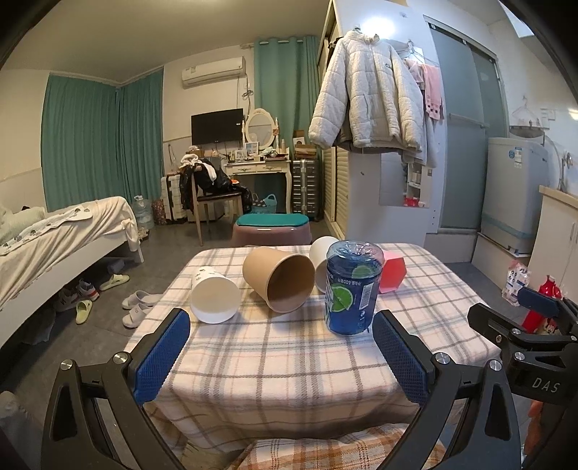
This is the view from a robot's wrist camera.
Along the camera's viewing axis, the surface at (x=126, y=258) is 1.6 m out.
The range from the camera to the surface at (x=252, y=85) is 2.3 m.
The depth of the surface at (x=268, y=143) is 2.5 m.
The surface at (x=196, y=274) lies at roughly 0.3 m from the camera.
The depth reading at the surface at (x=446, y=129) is 1.1 m.
